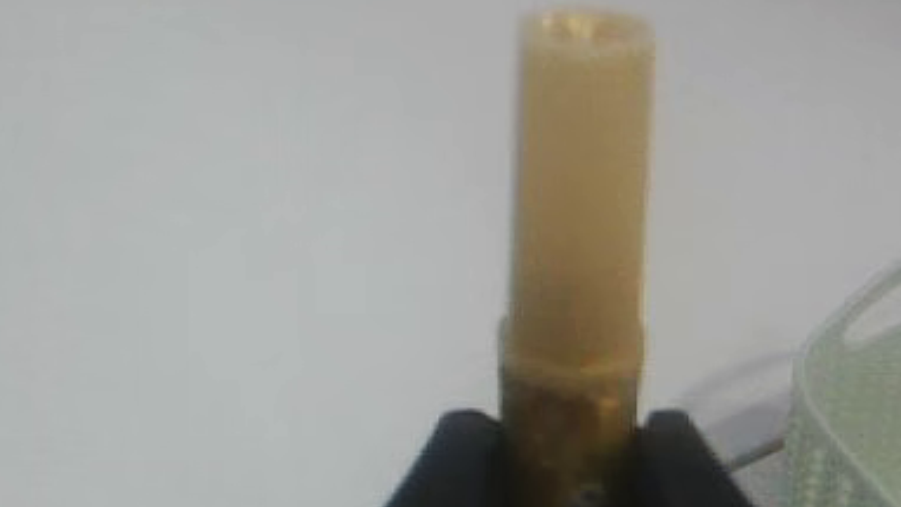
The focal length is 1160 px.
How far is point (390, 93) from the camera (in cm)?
60.6
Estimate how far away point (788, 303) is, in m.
0.490
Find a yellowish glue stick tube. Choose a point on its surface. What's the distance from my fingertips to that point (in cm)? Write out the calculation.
Where the fingertips would meet: at (564, 496), depth ≈ 12.0 cm
Yellowish glue stick tube: at (576, 321), depth ≈ 10.6 cm
Forward = object depth - fingertip depth = 10.6 - 12.0 = -1.4 cm
Right of the fingertips ≈ 0.1 cm
Down from the fingertips ≈ -2.0 cm
Straight-line distance = √(forward² + right² + down²) = √((-1.4)² + 0.1² + (-2.0)²) = 2.4 cm
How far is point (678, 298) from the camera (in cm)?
48.7
